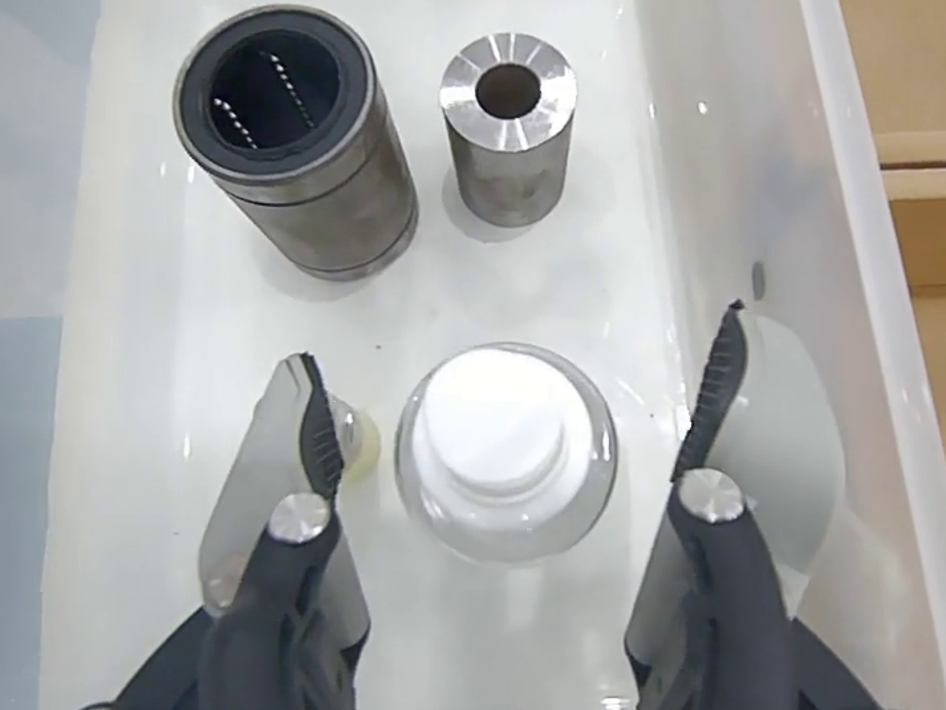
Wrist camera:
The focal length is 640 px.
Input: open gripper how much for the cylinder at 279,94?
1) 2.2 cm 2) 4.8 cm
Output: 2
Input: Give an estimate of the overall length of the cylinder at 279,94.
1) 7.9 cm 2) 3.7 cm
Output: 1
